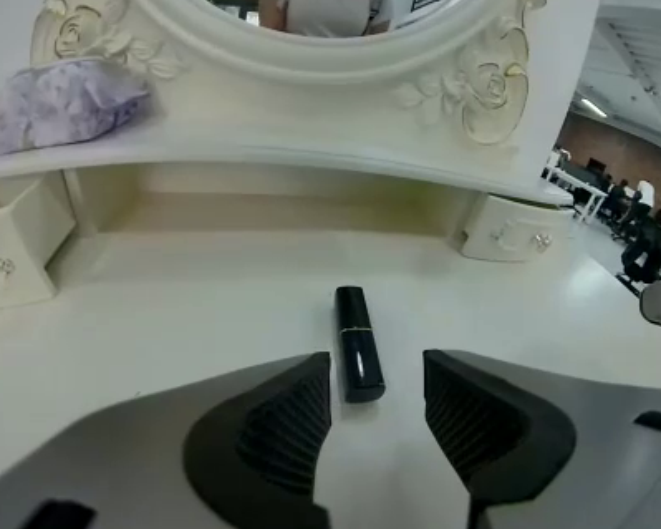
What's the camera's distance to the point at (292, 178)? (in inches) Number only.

11.8

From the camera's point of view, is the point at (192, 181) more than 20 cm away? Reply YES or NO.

YES

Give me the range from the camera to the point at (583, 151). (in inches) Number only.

122.5

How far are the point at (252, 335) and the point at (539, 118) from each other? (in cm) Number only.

51.5

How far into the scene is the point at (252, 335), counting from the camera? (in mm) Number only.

162

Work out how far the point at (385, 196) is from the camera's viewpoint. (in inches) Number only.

13.0

